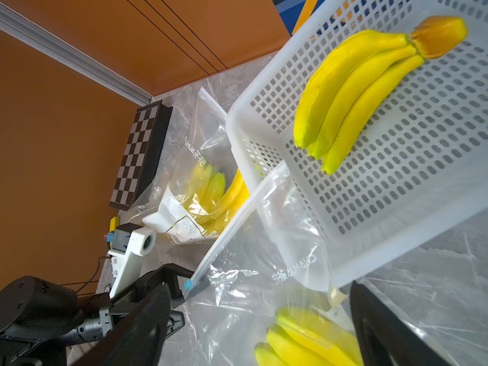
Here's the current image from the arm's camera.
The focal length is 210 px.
The left-right offset of the banana at (x=374, y=66) with respect to the end effector is 13.5 centimeters to the right.
Along the tool axis, the banana at (x=374, y=66) sits beyond the tool tip by 21.9 centimeters.
